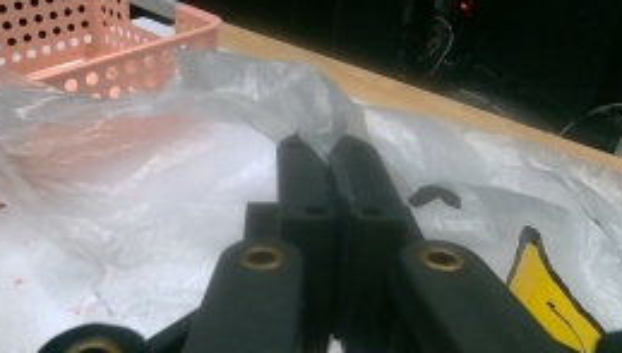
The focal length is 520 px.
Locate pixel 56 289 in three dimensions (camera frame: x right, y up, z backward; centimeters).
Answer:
(-13.8, -6.1, -27.5)

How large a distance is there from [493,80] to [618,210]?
165.0cm

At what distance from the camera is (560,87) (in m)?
1.678

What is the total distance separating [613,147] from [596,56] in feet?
0.903

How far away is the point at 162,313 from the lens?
26.2 cm

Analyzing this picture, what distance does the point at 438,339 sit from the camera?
62mm

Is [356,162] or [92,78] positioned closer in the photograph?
[356,162]

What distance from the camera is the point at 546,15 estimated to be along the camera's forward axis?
5.396ft

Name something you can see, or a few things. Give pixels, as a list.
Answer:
- bag (133, 162)

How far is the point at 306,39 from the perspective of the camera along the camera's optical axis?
63.56 inches

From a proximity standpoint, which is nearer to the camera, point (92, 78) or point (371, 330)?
point (371, 330)

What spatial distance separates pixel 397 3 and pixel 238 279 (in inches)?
65.10

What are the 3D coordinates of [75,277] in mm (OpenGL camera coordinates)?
(-130, -56, -282)

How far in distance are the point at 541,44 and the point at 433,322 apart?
1.832 meters

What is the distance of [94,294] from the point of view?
0.895 feet

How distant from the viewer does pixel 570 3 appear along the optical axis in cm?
157.1

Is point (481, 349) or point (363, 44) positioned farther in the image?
point (363, 44)

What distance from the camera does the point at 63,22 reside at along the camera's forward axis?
50.4 cm
